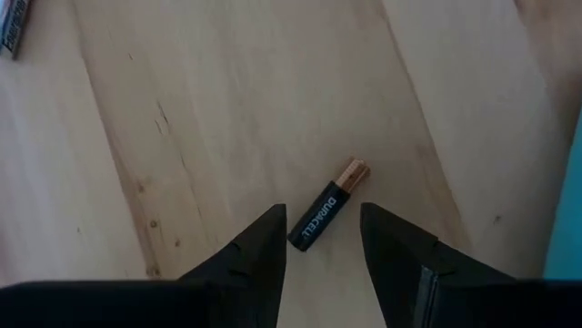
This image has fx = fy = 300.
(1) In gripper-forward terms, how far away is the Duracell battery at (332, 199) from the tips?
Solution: Around 1 cm
